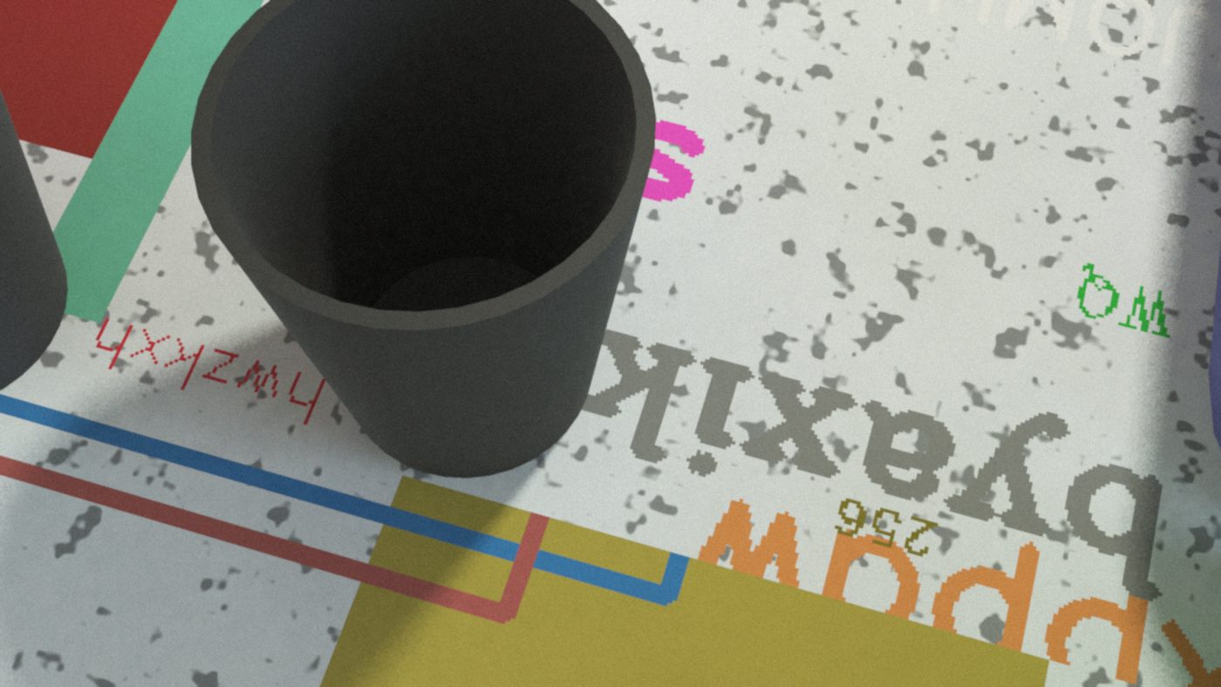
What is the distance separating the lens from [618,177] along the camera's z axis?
258 mm

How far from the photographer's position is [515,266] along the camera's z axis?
31.8cm

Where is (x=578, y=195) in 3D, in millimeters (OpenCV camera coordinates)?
(-6, -27, 285)

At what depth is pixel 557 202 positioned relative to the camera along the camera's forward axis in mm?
293

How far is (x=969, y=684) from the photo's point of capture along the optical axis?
0.284 metres

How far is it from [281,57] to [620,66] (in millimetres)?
56

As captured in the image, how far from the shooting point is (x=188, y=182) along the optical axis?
33.3cm

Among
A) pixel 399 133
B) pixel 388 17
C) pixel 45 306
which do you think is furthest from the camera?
pixel 45 306

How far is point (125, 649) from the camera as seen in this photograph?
0.287 meters

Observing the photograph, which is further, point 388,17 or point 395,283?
point 395,283

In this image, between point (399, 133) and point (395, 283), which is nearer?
point (399, 133)

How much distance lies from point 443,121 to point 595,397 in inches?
2.44

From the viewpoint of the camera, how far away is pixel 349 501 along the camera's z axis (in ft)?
0.984

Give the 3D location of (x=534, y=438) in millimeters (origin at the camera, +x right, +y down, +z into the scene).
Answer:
(-14, 18, 291)

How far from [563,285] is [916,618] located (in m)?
0.105

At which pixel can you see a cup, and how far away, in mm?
(433, 207), 305 mm

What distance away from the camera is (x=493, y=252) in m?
0.317

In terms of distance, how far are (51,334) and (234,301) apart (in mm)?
36
